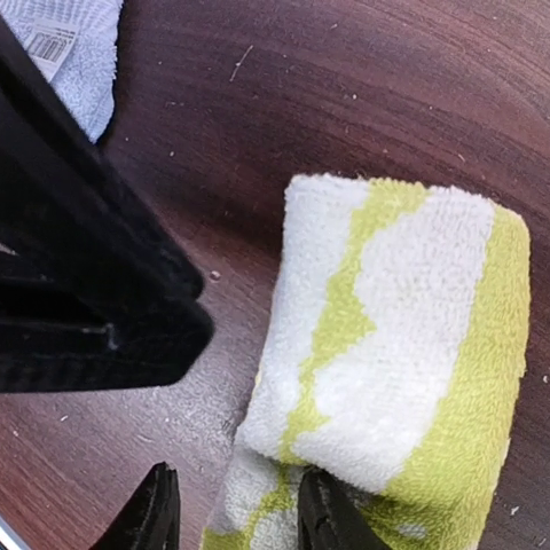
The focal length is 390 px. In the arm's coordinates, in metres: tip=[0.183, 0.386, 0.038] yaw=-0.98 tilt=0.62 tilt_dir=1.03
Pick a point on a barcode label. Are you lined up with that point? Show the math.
Barcode label: pixel (50, 40)
Going straight down, the gripper lands at: (237, 480)
Offset right in the picture ≈ -0.090 m
Offset up in the picture ≈ 0.172 m
Picture right, in the arm's axes = (cos(yaw), sin(yaw)) = (cos(-0.98), sin(-0.98)) = (0.557, -0.830)
Picture up, in the arm's axes = (-sin(yaw), cos(yaw)) = (0.830, 0.557)
Move = offset right · picture right + offset up · picture up = -0.090 · (0.557, -0.830) + 0.172 · (0.830, 0.557) = (0.093, 0.171) m
New position = tip + move = (0.183, 0.386) + (0.093, 0.171) = (0.276, 0.557) m
Length of the move = √(0.093² + 0.171²) = 0.195 m
Lined up (within 0.02 m)? 0.195 ≥ 0.02, so no
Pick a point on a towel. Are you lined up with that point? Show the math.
Towel: pixel (392, 367)
Going straight down, the gripper lands at: (237, 480)
Offset right in the picture ≈ 0.036 m
Offset up in the picture ≈ 0.032 m
Picture right, in the arm's axes = (cos(yaw), sin(yaw)) = (cos(-0.98), sin(-0.98)) = (0.557, -0.830)
Picture up, in the arm's axes = (-sin(yaw), cos(yaw)) = (0.830, 0.557)
Move = offset right · picture right + offset up · picture up = 0.036 · (0.557, -0.830) + 0.032 · (0.830, 0.557) = (0.047, -0.012) m
New position = tip + move = (0.183, 0.386) + (0.047, -0.012) = (0.230, 0.374) m
Length of the move = √(0.047² + (-0.012)²) = 0.049 m
Lined up (within 0.02 m)? 0.049 ≥ 0.02, so no
